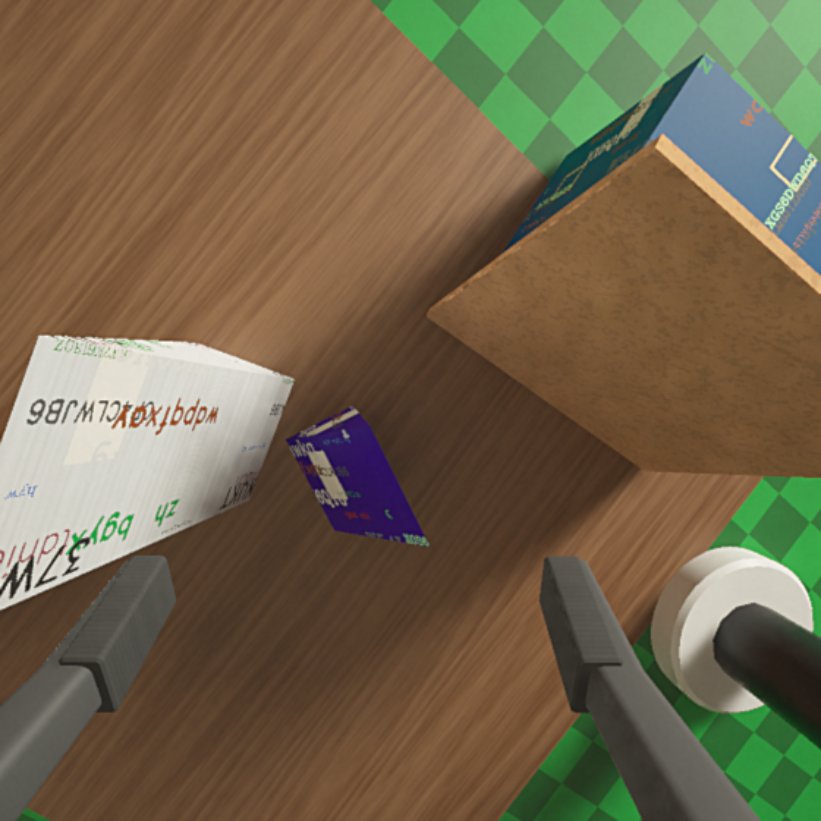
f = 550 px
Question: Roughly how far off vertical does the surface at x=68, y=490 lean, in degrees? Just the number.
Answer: 17

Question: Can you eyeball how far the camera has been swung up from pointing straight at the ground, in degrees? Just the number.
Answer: 13

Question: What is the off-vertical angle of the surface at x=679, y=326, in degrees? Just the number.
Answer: 13

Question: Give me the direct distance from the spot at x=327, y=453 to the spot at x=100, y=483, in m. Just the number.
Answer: 0.105

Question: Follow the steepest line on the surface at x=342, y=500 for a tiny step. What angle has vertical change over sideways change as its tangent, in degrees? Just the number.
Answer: 63

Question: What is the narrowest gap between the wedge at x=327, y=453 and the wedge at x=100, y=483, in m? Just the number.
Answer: 0.006

